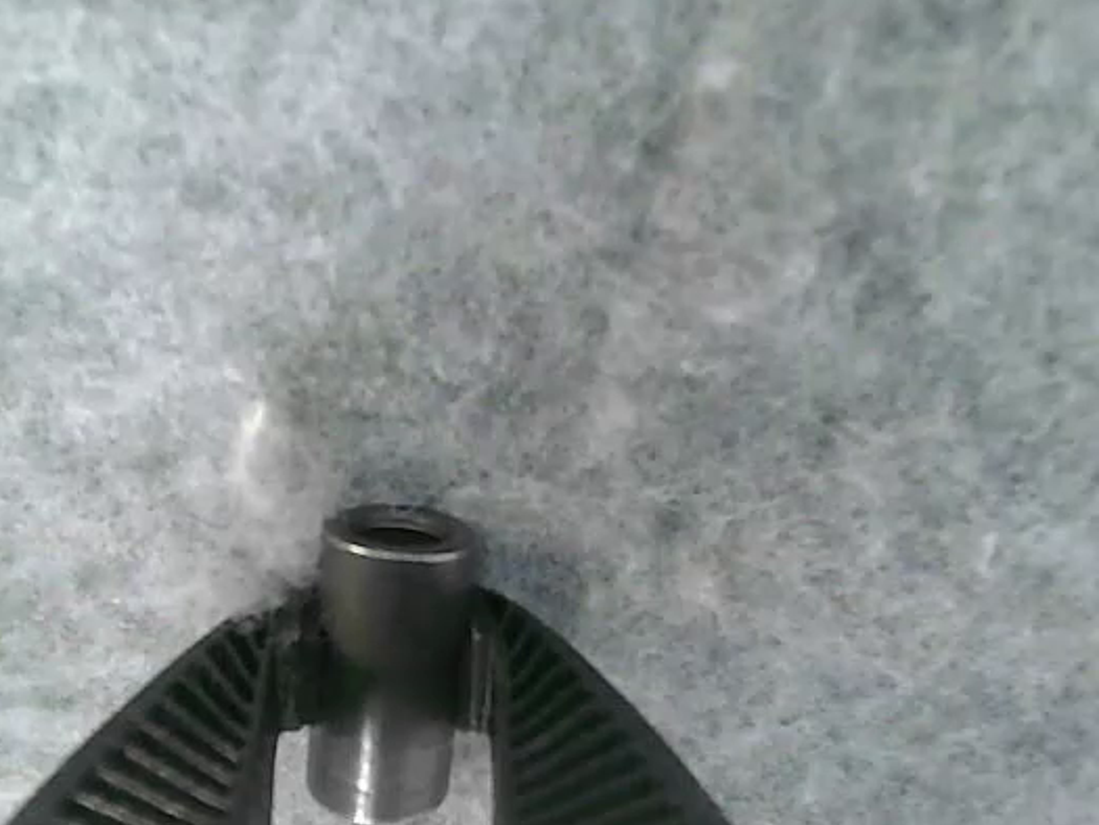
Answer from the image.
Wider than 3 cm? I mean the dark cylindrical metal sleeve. no
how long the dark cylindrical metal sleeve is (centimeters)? 3.7 cm
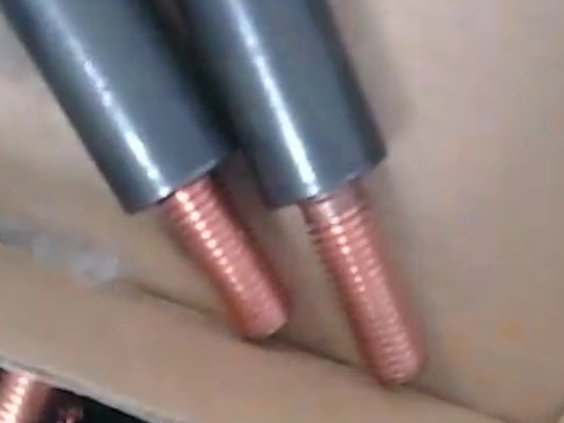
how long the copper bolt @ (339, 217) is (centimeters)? 3.1 cm
